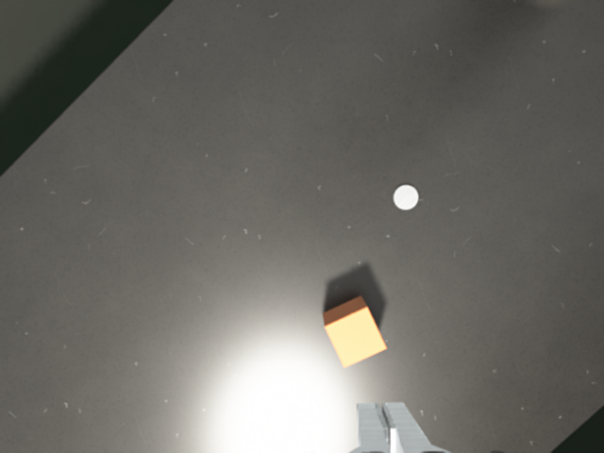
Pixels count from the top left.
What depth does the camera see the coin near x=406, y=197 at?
roughly 0.42 metres
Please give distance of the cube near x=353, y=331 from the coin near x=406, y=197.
roughly 0.15 metres
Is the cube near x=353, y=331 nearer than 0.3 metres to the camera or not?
no
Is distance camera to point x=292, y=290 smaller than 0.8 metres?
yes
